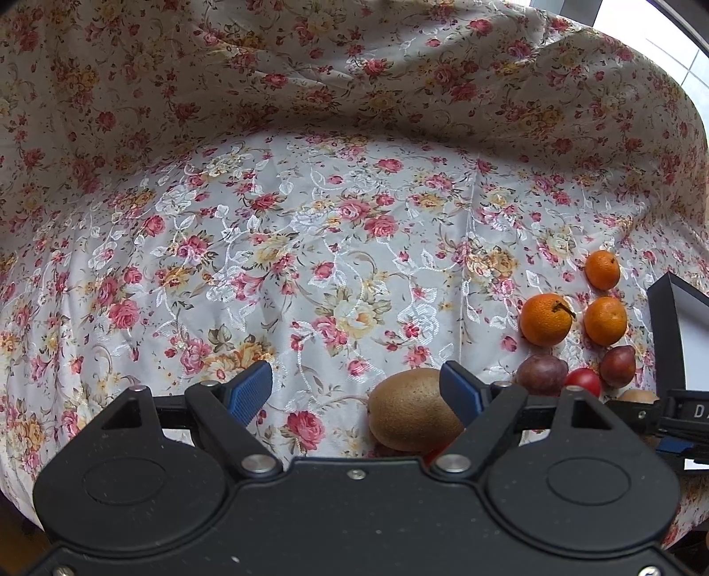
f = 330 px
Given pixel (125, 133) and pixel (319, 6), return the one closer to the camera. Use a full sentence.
Of pixel (125, 133) and pixel (319, 6), the one in front from the camera's view is pixel (319, 6).

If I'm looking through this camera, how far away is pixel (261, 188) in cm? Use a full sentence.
The distance between the lens and pixel (261, 188) is 29.5 cm.

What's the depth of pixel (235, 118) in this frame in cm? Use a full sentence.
The photo places pixel (235, 118) at a depth of 34.5 cm.

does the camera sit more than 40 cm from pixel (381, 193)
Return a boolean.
false

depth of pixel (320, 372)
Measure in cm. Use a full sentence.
The range from the camera to pixel (320, 372) is 21.2 cm.

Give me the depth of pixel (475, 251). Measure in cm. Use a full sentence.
The photo places pixel (475, 251) at a depth of 27.4 cm.

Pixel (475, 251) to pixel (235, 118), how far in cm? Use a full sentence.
The vector from pixel (475, 251) to pixel (235, 118) has a length of 31.4 cm.

